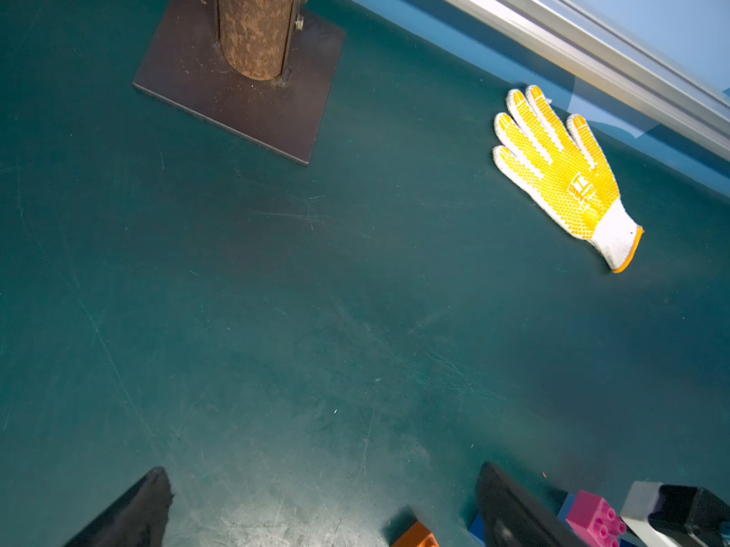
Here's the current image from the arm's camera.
Measured from the fingertips in the gripper frame, the yellow glove lies twenty-seven centimetres to the right, four centimetres up and thirty centimetres forward.
